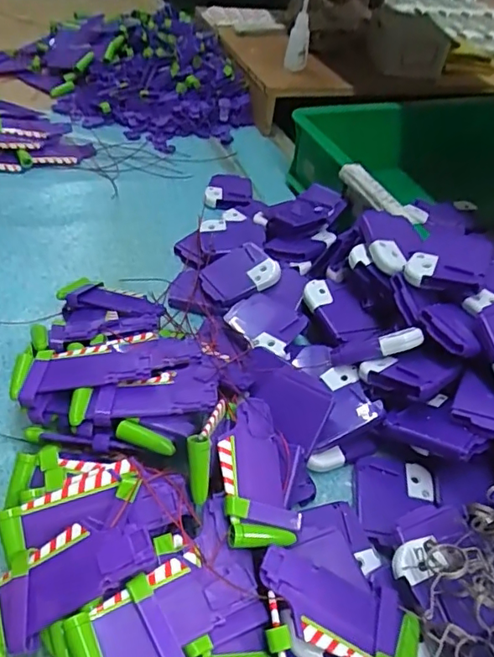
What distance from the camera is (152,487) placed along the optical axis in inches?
11.06

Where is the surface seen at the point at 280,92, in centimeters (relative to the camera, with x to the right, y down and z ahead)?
(4.1, -29.3, 68.2)

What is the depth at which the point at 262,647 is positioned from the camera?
252 mm

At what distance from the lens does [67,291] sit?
435 mm

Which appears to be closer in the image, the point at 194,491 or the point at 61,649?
the point at 61,649

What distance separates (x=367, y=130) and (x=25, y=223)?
384 mm

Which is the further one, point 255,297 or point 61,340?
point 255,297

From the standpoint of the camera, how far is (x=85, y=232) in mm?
518

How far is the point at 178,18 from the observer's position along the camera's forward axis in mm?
778

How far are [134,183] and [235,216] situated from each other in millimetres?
131

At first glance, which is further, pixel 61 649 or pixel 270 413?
pixel 270 413

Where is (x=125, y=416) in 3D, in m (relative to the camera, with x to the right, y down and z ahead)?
(-0.074, 0.054, 0.320)

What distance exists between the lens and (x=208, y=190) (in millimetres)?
565

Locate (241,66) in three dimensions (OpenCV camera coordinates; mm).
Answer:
(-8, -338, 711)

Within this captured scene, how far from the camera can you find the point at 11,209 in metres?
0.54

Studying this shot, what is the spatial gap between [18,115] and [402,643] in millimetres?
651

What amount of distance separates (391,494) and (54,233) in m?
0.39

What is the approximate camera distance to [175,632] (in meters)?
0.24

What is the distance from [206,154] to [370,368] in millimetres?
386

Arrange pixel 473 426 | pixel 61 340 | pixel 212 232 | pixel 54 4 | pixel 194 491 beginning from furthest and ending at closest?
pixel 54 4, pixel 212 232, pixel 61 340, pixel 473 426, pixel 194 491

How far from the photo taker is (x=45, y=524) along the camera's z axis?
0.872 feet

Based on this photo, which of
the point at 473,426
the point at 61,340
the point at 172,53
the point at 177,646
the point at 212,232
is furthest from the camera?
the point at 172,53

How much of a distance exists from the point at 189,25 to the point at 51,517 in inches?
28.64
